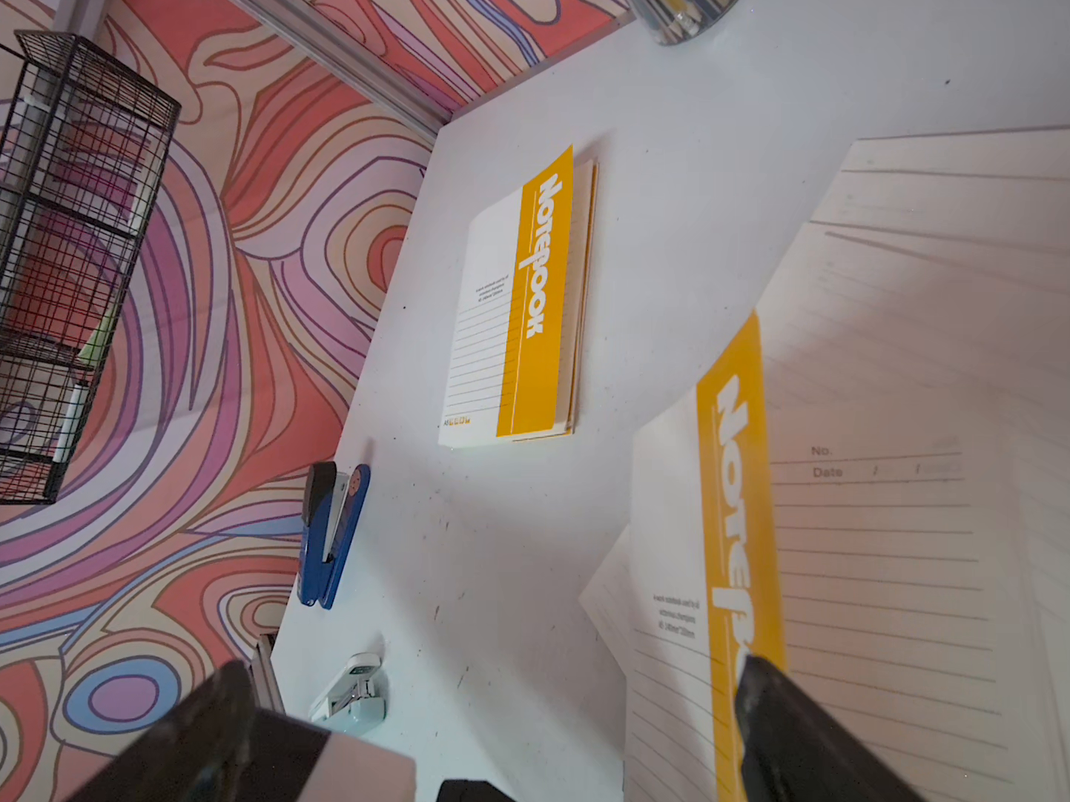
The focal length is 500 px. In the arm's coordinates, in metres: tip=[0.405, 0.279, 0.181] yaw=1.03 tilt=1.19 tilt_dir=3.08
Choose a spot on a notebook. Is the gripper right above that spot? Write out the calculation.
Notebook: at (509, 399)
Going straight down, the gripper lands at: (825, 698)
Gap right in the image ≈ -0.164 m
Gap up in the image ≈ 0.183 m
Image right, in the arm's axes = (cos(yaw), sin(yaw)) = (cos(1.03), sin(1.03)) = (0.515, 0.857)
Image up, in the arm's axes = (-sin(yaw), cos(yaw)) = (-0.857, 0.515)
Move = gap right · image right + gap up · image up = -0.164 · (0.515, 0.857) + 0.183 · (-0.857, 0.515) = (-0.241, -0.046) m
Goal = tip + move = (0.405, 0.279) + (-0.241, -0.046) = (0.164, 0.233) m
Length of the move = √((-0.241)² + (-0.046)²) = 0.245 m
Lined up (within 0.02 m)? 0.245 ≥ 0.02, so no
